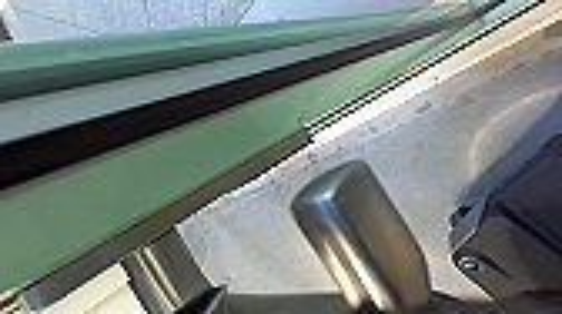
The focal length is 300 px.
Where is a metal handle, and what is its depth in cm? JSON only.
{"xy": [362, 222], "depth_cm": 14.1}
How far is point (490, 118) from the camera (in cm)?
91.2
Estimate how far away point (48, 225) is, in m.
0.17
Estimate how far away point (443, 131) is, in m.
1.02
